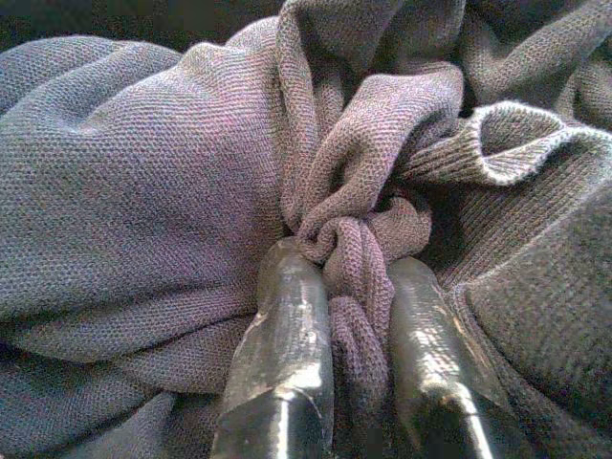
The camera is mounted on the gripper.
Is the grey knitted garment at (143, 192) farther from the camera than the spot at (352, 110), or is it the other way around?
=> spot at (352, 110)
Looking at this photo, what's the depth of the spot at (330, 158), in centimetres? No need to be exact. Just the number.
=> 8
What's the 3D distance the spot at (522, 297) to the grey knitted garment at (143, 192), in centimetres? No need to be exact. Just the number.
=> 7
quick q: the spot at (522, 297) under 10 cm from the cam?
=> yes
